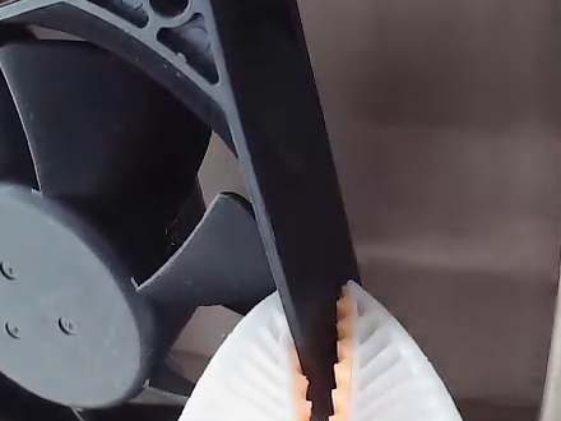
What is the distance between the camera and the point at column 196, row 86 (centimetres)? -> Approximately 10.6 cm.
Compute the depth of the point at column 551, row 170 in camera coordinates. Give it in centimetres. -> Approximately 14.8 cm.
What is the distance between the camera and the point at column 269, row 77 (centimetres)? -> Approximately 11.5 cm.
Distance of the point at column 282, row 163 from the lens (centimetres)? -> Approximately 11.8 cm.
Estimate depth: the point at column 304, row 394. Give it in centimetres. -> Approximately 11.8 cm.
